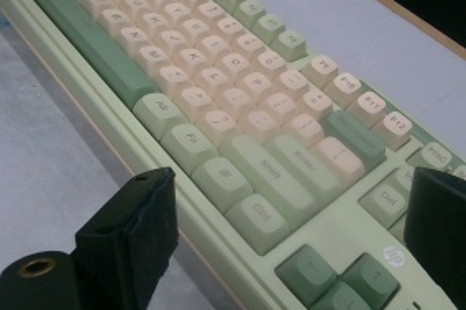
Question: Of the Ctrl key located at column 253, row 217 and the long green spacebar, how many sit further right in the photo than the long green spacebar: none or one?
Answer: One

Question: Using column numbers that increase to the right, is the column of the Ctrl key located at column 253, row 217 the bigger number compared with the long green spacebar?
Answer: Yes

